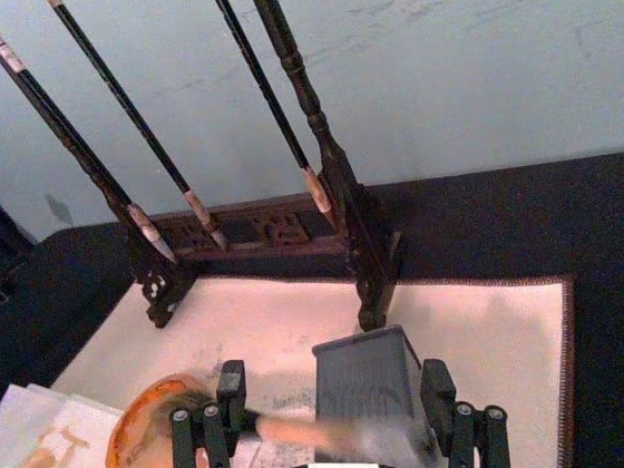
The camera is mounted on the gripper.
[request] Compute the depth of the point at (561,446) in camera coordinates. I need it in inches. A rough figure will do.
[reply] I'd say 9in.
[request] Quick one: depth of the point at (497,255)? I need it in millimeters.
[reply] About 353mm.
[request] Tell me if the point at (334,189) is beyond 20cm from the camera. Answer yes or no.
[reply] Yes
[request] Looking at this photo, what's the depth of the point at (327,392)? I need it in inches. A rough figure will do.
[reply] It's 10in away.
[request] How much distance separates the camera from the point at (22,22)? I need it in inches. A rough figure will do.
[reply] Depth: 22in.
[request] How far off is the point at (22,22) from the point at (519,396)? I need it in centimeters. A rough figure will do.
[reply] Estimated: 67cm.
